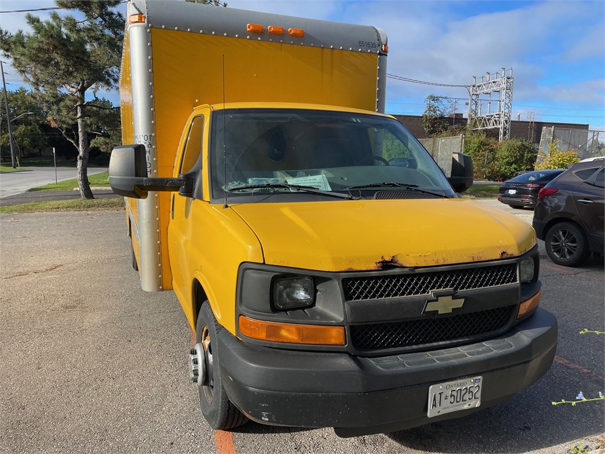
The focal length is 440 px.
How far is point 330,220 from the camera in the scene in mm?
2369

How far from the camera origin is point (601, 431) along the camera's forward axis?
2.91 meters

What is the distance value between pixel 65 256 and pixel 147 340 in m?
4.40

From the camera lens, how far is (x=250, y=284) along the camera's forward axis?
212cm

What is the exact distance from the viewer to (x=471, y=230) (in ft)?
7.97

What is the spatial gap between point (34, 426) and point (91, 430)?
15.9 inches

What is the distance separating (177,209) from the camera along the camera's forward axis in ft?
12.3

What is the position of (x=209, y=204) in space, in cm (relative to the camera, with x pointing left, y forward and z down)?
(61, 285, -15)

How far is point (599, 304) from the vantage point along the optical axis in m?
5.41

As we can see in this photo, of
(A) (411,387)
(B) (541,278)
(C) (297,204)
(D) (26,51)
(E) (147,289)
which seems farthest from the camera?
(D) (26,51)

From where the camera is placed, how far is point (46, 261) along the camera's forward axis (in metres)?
7.30

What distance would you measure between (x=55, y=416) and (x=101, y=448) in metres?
0.57

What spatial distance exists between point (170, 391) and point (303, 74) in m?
3.25

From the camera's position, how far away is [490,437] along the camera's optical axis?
281 centimetres

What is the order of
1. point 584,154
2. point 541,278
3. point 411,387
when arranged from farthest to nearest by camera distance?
point 584,154, point 541,278, point 411,387

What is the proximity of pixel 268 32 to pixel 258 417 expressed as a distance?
11.9 ft

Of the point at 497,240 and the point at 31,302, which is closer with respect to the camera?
the point at 497,240

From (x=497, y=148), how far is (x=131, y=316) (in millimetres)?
26590

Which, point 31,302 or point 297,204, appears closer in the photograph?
point 297,204

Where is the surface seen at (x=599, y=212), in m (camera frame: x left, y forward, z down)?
(-4.54, 6.68, -0.22)

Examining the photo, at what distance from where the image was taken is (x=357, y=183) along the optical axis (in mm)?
3125

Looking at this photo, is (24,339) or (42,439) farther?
(24,339)

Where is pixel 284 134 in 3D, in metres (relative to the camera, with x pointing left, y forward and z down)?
(0.14, 3.36, -0.71)
